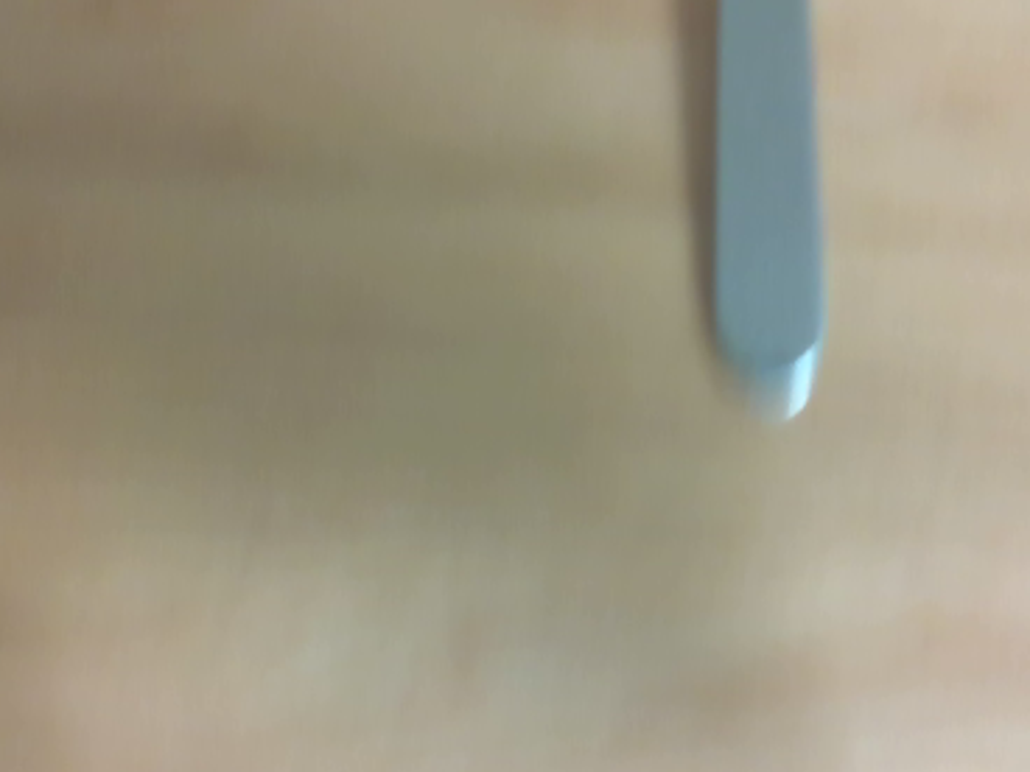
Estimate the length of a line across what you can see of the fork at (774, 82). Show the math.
Physical size ≈ 1.1 cm
Edge pixels: (717, 82), (813, 82)
Size in pixels = 813 − 717 = 96 px
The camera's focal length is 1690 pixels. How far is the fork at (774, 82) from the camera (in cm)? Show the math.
Distance from the camera = focal length × physical size ÷ size in pixels = 1690 × 1.1 ÷ 96 = 19.4 cm
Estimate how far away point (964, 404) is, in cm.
20.4
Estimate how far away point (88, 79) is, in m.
0.205
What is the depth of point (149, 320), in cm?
20.3
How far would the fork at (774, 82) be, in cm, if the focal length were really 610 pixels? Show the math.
Distance from the camera = focal length × physical size ÷ size in pixels = 610 × 1.1 ÷ 96 = 7.0 cm
